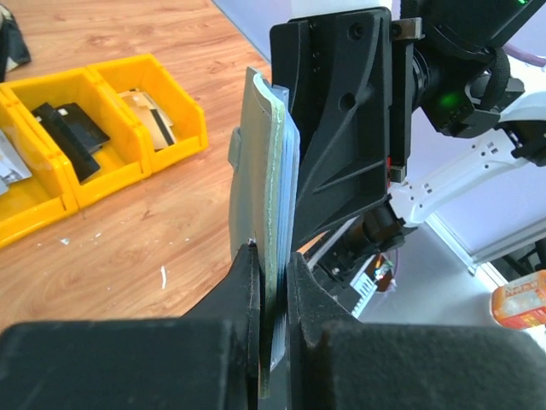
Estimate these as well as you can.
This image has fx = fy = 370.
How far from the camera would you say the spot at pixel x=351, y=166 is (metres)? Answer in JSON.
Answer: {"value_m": 0.200}
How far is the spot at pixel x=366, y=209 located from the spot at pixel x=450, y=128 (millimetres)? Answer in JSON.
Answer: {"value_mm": 140}
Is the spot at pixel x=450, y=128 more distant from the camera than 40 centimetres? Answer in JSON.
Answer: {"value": false}
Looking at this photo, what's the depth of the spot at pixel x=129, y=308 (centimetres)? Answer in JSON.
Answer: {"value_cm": 47.9}
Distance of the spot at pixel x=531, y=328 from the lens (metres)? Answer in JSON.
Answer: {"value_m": 0.777}
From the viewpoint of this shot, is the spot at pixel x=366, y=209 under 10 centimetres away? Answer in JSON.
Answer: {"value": false}
